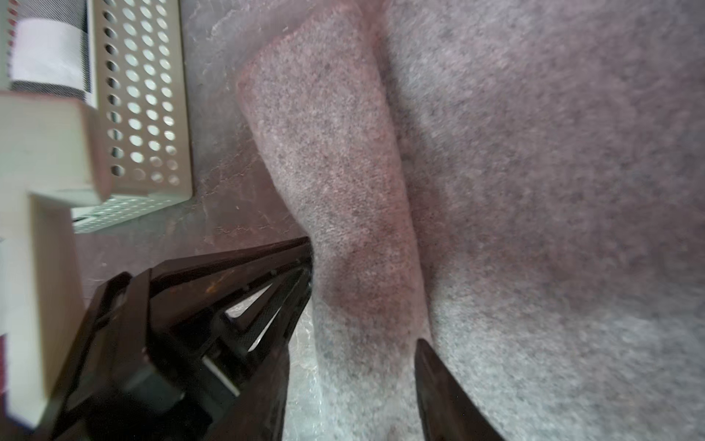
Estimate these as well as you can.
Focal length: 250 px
**Compute the depth of pixel x=489, y=305 in camera coordinates. I need it in centimeters. Use a full sentence.**
The camera depth at pixel x=489, y=305 is 13.3 centimeters.

**Can you tell if pixel x=143, y=47 is closer to the camera than pixel x=545, y=197? Write 1 for yes and 0 for no.**
0

**Guess how far pixel x=153, y=367 is from the lens. I need it in centimeters. Use a full sentence.**
The camera sees pixel x=153, y=367 at a depth of 7.3 centimeters.

**What's nearer the camera in this picture, pixel x=159, y=136 or pixel x=566, y=210? Use a full sentence.**
Of pixel x=159, y=136 and pixel x=566, y=210, the one in front from the camera's view is pixel x=566, y=210.

**How far from the camera would you say pixel x=499, y=276 is in centimeters? Use a full sentence.**
From the lens, pixel x=499, y=276 is about 13.1 centimeters away.

